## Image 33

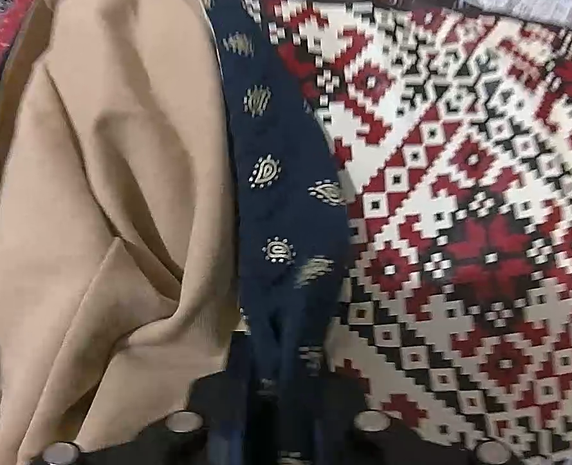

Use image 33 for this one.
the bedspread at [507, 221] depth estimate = 13.7 centimetres
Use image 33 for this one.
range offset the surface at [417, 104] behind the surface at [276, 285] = 5.0 centimetres
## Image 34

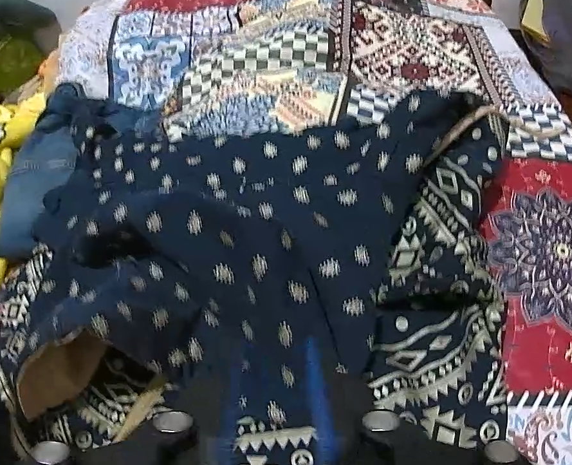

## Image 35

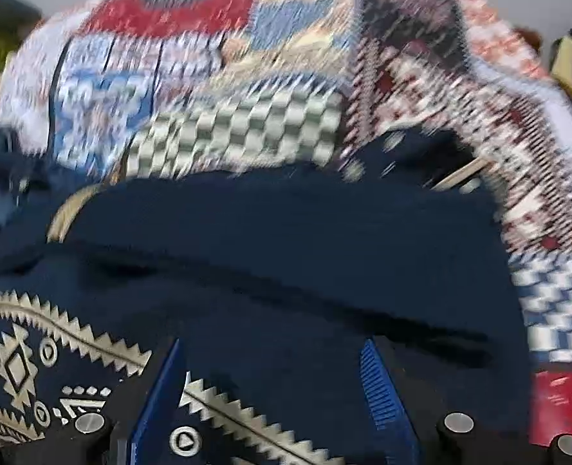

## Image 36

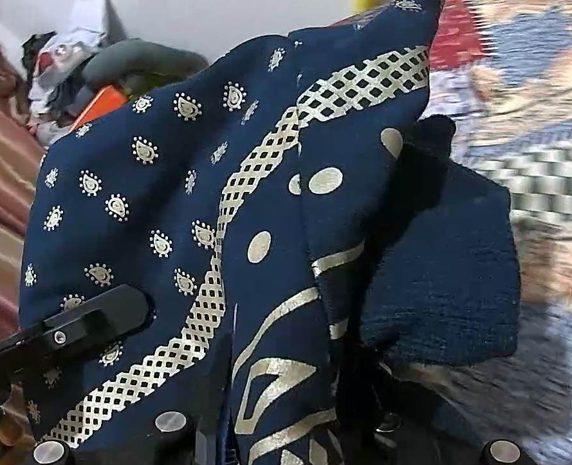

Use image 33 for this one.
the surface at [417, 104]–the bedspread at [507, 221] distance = 6.3 centimetres
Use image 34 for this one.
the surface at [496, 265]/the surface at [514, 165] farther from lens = the surface at [514, 165]
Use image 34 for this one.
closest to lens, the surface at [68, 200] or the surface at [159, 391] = the surface at [159, 391]
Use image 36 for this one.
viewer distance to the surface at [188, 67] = 151.5 centimetres
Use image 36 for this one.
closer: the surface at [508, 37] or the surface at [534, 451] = the surface at [534, 451]
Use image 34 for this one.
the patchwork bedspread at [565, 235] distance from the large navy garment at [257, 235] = 22.5 centimetres
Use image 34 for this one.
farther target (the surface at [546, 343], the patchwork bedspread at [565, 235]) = the patchwork bedspread at [565, 235]
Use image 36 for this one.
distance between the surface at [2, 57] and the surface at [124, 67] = 92.1 centimetres
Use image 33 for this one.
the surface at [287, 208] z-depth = 11.9 centimetres
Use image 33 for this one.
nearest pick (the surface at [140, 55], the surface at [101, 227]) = the surface at [101, 227]
